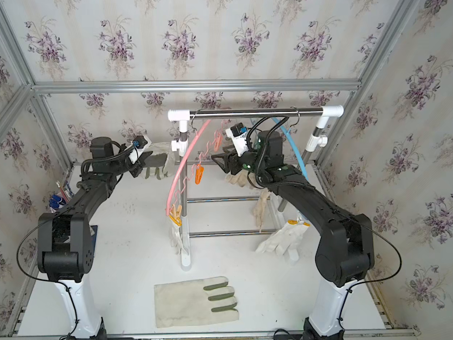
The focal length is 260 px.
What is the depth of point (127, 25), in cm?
84.1
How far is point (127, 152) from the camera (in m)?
0.833
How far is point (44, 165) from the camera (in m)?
1.085
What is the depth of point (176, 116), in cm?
64.9
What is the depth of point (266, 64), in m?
0.950
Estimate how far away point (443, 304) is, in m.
0.701
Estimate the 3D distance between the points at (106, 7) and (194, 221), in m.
0.755
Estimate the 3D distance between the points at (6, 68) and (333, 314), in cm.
115.6
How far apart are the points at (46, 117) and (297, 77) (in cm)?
98.0
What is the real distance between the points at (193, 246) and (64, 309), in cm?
48.6
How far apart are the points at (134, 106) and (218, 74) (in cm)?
35.5
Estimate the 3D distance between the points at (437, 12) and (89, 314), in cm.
118.7
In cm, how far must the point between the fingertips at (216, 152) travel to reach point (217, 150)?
1.9
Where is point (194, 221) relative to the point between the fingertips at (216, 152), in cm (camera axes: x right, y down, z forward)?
-7.2, 24.6, 12.3
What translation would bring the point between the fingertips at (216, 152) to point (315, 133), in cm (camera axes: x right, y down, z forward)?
25.1, -3.0, -16.0
